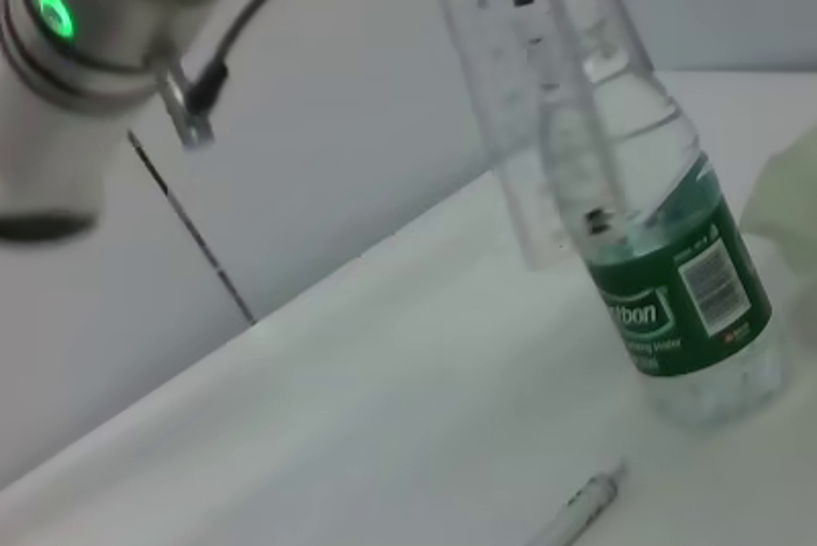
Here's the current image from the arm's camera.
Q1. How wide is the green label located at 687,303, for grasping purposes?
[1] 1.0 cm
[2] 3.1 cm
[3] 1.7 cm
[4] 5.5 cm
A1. [4]

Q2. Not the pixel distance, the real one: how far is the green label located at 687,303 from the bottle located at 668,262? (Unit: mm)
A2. 18 mm.

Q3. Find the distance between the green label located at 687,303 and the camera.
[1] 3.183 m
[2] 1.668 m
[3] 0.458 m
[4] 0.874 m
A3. [3]

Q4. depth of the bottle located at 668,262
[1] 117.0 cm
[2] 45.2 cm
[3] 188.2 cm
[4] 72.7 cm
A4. [2]

